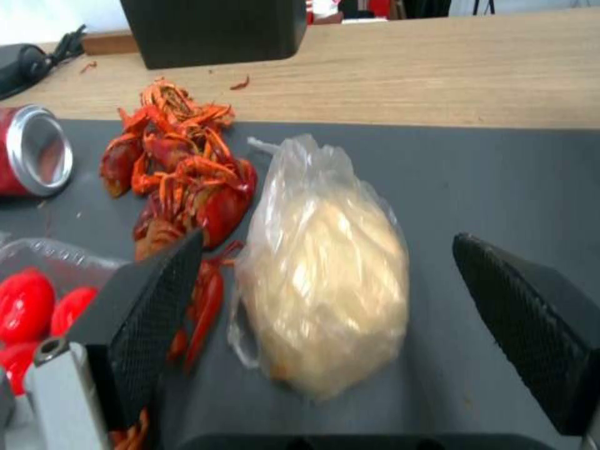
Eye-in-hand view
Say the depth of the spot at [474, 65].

about 0.315 m

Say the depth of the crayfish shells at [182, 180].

about 0.211 m

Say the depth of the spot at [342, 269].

about 0.120 m

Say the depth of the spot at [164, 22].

about 0.394 m

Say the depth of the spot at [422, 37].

about 0.376 m

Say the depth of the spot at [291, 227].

about 0.123 m

